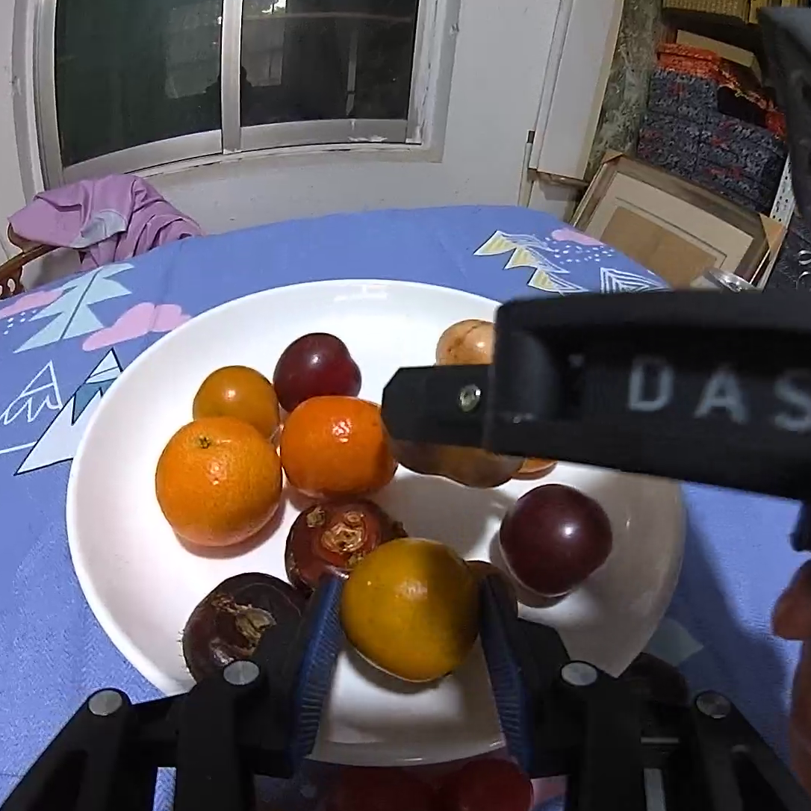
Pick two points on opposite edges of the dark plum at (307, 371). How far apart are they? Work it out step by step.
True size: about 3.6 cm
Edges: (272, 380), (353, 360)
Size in the image = sqrt((353 - 272)^2 + (380 - 360)^2) = 83 px
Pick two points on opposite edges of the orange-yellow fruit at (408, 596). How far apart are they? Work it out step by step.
True size: about 3.5 cm
Edges: (407, 681), (410, 538)
Size in the image = sqrt((410 - 407)^2 + (681 - 538)^2) = 143 px
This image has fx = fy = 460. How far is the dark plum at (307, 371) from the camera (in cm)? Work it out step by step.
Distance = focal length * true size / size in the image = 460 * 3.6 / 83 = 20.0 cm
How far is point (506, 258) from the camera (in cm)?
38.7
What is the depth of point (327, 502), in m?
0.15
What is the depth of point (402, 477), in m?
0.20
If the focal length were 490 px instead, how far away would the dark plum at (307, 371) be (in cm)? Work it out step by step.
Distance = focal length * true size / size in the image = 490 * 3.6 / 83 = 21.3 cm
